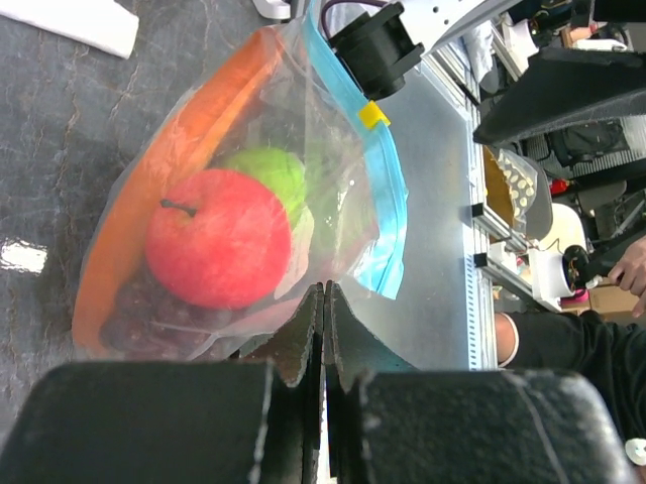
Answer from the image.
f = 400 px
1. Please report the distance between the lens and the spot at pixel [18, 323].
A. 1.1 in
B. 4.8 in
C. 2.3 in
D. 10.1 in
D
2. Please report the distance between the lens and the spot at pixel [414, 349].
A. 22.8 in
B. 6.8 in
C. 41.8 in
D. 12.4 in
A
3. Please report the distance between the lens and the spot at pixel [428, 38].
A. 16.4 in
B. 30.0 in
A
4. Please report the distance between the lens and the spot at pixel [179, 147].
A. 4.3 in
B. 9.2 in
B
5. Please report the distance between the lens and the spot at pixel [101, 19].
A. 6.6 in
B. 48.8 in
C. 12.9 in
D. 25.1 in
C
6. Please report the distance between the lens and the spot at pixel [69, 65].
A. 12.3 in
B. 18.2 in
A
